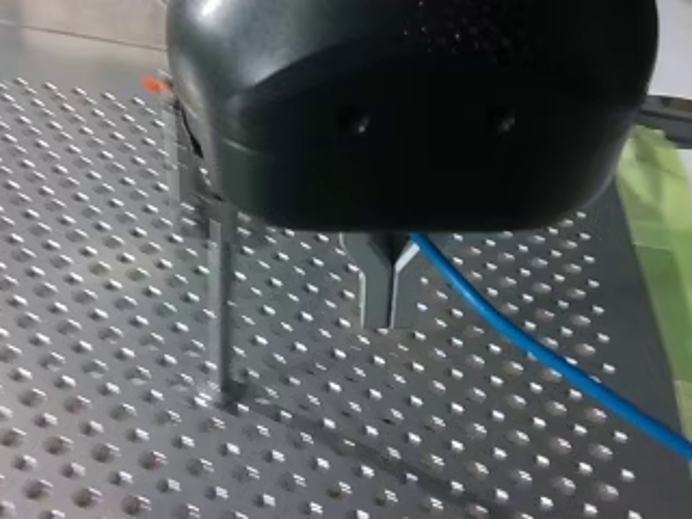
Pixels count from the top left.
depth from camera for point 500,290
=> 37.1 centimetres
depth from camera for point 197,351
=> 32.0 centimetres
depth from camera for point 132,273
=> 34.7 centimetres
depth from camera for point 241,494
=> 27.2 centimetres
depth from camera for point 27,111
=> 42.5 centimetres
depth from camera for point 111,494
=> 26.5 centimetres
